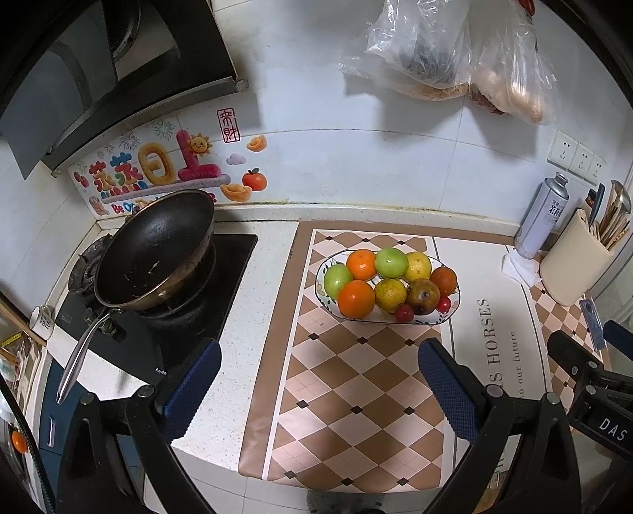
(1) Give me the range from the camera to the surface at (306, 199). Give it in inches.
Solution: 22.2 in
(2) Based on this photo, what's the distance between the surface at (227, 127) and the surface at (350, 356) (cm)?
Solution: 50.6 cm
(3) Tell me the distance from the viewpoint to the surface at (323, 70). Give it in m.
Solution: 0.320 m
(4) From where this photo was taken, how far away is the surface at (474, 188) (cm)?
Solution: 45.5 cm
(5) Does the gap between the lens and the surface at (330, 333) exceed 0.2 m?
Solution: yes
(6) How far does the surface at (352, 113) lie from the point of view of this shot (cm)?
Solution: 38.2 cm
